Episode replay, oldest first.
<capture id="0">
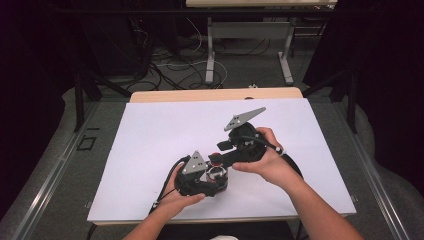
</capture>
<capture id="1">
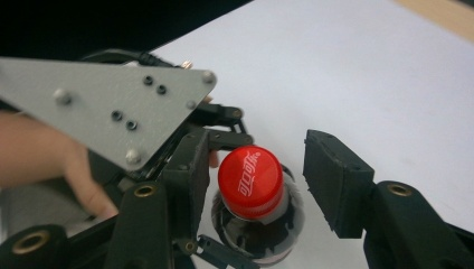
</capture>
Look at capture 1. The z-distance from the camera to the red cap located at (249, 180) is 11.4 cm.
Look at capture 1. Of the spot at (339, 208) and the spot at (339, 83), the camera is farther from the spot at (339, 83).
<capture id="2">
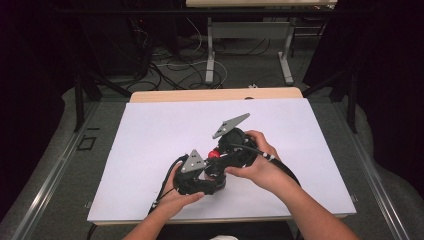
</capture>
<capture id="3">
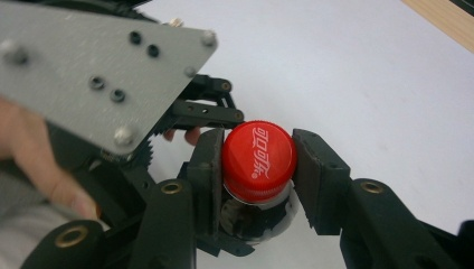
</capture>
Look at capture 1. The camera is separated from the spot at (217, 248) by 15.1 cm.
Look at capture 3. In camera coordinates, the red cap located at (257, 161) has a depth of 8.7 cm.
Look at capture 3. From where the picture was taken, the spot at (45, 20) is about 7.7 cm away.
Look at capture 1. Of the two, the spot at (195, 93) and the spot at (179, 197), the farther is the spot at (195, 93).
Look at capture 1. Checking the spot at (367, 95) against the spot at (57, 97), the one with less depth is the spot at (57, 97).
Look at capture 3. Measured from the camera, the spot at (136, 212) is 12.6 cm away.
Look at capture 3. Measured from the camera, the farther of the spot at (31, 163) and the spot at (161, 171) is the spot at (161, 171).
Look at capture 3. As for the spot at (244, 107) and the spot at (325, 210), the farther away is the spot at (244, 107).
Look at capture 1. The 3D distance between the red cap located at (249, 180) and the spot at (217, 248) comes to 6.4 cm.
